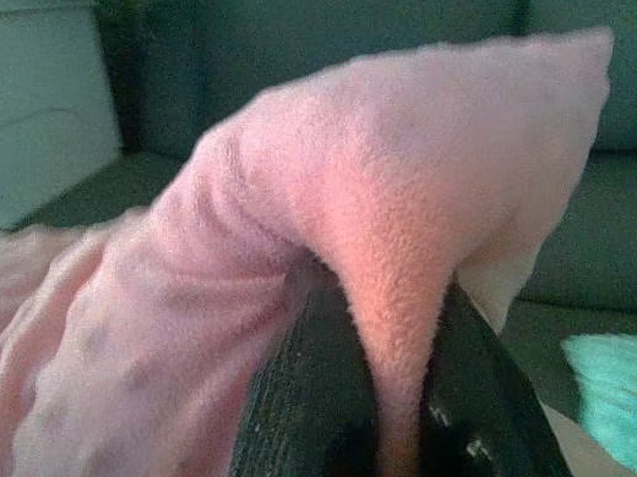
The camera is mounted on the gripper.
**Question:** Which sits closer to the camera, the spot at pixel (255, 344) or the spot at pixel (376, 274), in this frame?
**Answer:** spot at pixel (376, 274)

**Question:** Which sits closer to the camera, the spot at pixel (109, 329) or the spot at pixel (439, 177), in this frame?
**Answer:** spot at pixel (439, 177)

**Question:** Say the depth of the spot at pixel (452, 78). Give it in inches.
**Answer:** 3.5

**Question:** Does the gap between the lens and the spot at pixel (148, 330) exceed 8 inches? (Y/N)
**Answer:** N

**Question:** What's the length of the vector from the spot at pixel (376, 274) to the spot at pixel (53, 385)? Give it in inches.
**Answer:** 3.2

